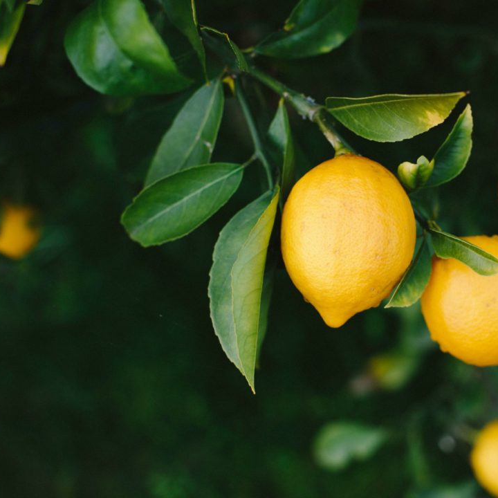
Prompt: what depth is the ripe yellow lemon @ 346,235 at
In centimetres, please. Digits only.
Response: 40.3

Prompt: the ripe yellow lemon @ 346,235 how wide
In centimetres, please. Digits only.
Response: 6.4

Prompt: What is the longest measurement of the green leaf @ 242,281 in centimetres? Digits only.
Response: 8.9

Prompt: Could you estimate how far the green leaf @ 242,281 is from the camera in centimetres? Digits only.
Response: 39.2

